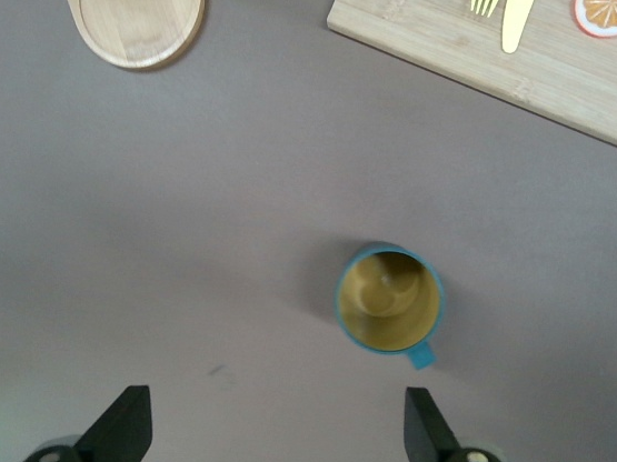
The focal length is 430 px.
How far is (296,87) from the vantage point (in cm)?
42.4

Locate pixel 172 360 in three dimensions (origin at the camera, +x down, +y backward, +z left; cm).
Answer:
(13.9, -45.3, 14.5)

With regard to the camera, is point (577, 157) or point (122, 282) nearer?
point (577, 157)

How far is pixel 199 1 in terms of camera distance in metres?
0.423

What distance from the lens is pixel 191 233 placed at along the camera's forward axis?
1.456ft

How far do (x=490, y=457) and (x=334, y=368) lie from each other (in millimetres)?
340

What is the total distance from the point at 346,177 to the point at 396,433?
0.859 feet

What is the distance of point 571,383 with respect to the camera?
0.402 metres

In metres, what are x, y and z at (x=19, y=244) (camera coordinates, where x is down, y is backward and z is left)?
(0.015, -0.470, 0.320)

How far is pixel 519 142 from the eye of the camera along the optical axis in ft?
1.311

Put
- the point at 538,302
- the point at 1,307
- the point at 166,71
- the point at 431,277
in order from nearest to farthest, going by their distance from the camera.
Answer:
1. the point at 431,277
2. the point at 538,302
3. the point at 166,71
4. the point at 1,307

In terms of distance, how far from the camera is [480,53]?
1.267 feet

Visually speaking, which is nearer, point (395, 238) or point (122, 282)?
point (395, 238)

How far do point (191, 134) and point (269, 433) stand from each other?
320 millimetres

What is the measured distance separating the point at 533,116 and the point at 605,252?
14.2 centimetres

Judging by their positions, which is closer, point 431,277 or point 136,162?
point 431,277

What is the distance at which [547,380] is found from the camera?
1.327 feet

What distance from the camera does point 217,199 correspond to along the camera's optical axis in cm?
43.9

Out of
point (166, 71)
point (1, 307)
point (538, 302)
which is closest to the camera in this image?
point (538, 302)

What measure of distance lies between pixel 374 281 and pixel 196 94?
0.258 metres

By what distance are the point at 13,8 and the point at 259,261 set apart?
1.224 ft

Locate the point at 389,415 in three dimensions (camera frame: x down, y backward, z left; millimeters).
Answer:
(186, -426, -82)

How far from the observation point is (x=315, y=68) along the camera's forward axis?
42.1cm
